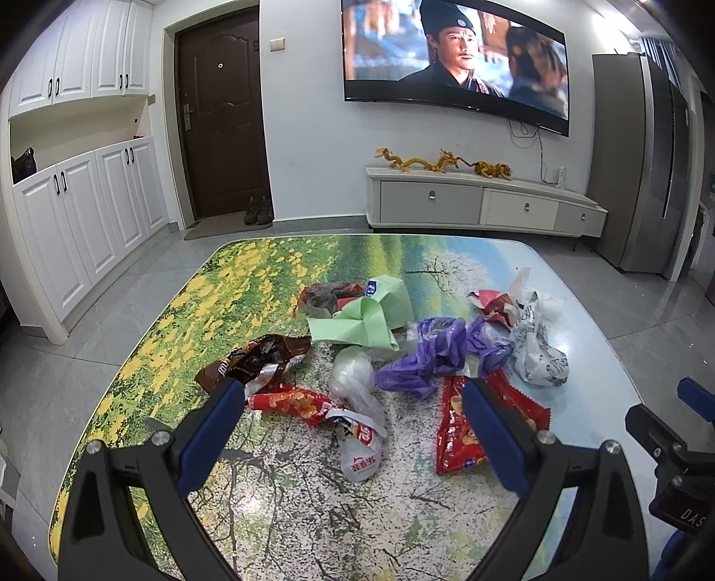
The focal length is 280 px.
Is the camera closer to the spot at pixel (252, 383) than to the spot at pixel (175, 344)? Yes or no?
yes
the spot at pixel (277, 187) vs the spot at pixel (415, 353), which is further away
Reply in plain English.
Of the pair the spot at pixel (277, 187) and the spot at pixel (415, 353), the one farther out is the spot at pixel (277, 187).
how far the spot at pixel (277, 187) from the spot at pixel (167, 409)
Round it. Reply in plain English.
Between the spot at pixel (277, 187) and the spot at pixel (167, 409), the distance is 164 cm.
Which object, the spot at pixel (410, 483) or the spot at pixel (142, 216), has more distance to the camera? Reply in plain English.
Depth comparison of the spot at pixel (410, 483) and the spot at pixel (142, 216): the farther is the spot at pixel (142, 216).
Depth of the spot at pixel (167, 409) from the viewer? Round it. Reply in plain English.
Measured from the camera, the spot at pixel (167, 409) is 19 cm away.
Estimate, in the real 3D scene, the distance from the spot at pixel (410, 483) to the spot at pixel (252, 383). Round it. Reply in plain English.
The estimated distance from the spot at pixel (252, 383) to the spot at pixel (410, 483) is 14 cm.
